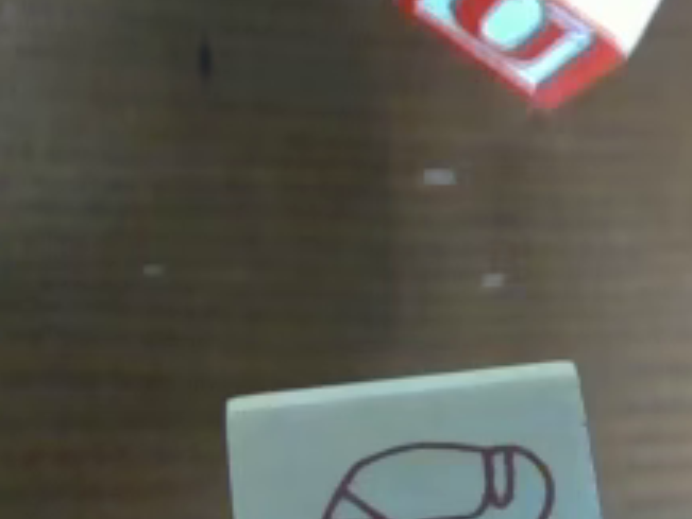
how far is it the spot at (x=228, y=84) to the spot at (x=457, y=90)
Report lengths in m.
The distance is about 0.035 meters.
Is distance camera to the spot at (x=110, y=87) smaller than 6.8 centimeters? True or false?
False.
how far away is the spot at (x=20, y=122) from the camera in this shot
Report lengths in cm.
Roughly 14.4 centimeters from the viewpoint.
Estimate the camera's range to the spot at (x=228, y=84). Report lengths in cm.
About 15.2 centimeters.
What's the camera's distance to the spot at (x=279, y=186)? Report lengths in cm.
The depth is 15.2 centimeters.
